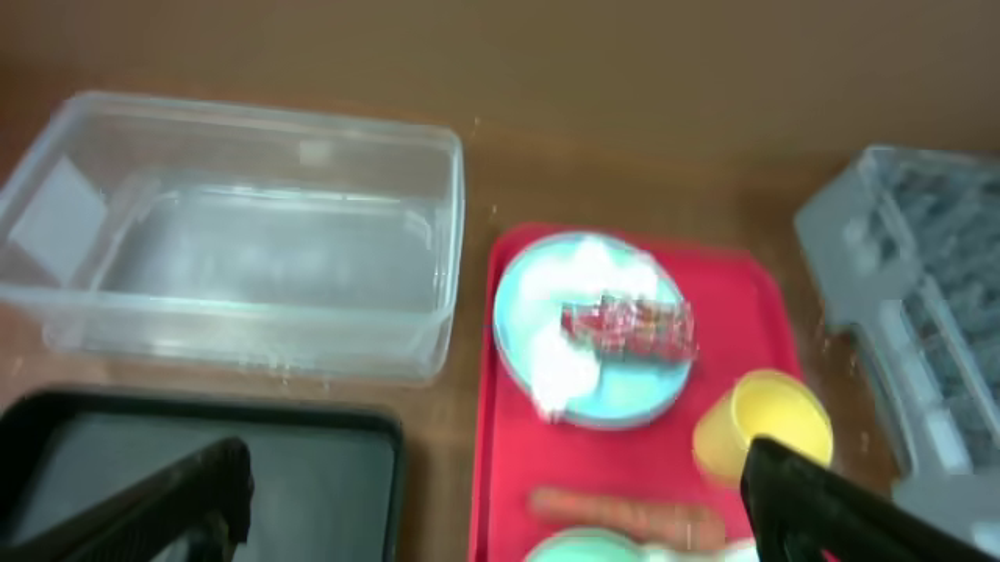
Prompt: Which lateral direction increases the gripper's distance from the pale blue plate at <641, 387>?
Response: left

Prompt: Is the red tray at <633, 462> to the right of the gripper?
Response: yes

Prompt: Moving the gripper 370 millimetres ahead, are its fingertips carried past the pale blue plate at <641, 387>?
Response: yes

Prompt: Gripper should avoid the red tray at <633, 462>. Up or down in the image?
Response: up

